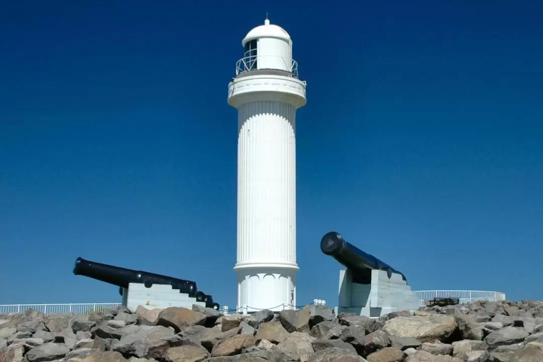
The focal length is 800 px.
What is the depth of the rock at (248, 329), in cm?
1665.6
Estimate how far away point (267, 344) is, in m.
15.641
